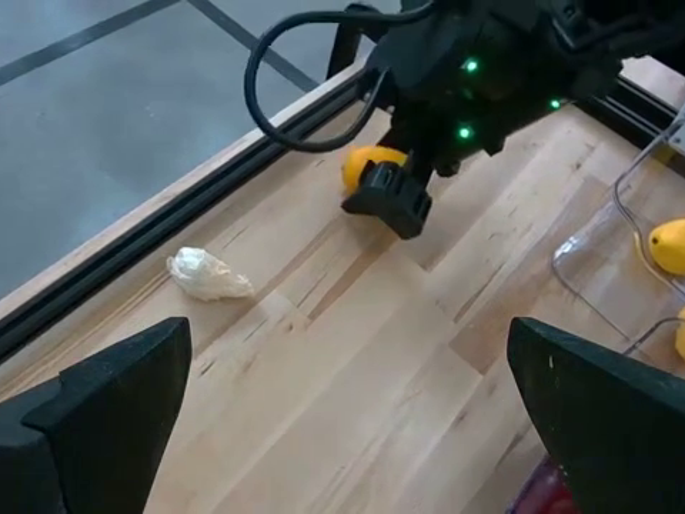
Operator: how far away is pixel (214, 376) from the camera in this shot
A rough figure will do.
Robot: 35 cm.
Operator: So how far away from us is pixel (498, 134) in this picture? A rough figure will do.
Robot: 33 cm.
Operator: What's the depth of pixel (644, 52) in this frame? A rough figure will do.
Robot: 26 cm.
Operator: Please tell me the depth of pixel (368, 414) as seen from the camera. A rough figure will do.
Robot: 36 cm.
